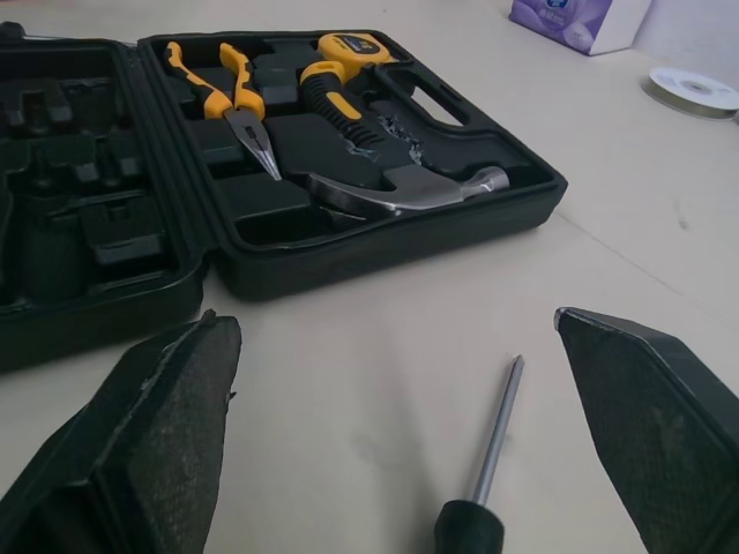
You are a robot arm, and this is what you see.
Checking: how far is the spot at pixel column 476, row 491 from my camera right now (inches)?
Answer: Maybe 5.8 inches.
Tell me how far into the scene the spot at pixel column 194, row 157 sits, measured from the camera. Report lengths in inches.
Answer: The depth is 8.6 inches.
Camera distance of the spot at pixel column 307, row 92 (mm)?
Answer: The spot at pixel column 307, row 92 sits about 288 millimetres away.
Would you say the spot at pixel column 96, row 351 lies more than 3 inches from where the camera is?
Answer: Yes
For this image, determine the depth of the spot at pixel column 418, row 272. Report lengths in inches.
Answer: That's 8.7 inches.
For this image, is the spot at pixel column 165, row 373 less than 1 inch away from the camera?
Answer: No
